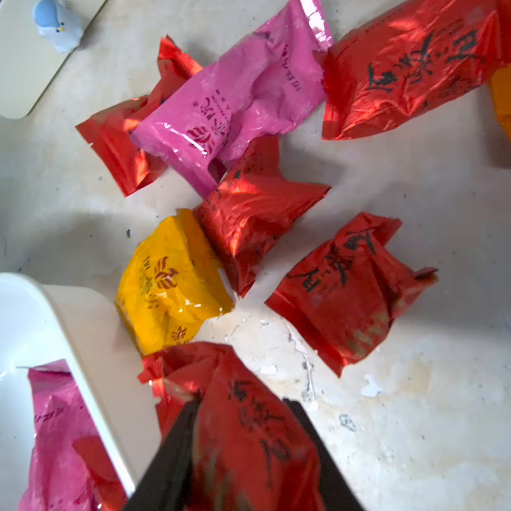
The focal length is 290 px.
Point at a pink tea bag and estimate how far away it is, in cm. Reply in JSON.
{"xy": [259, 90], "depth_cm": 16.1}
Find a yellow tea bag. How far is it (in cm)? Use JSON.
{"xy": [170, 292], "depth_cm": 14.1}
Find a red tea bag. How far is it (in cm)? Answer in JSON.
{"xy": [348, 289], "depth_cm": 14.7}
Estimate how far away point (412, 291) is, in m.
0.14
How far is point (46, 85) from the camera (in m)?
0.24
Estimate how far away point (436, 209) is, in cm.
16.0
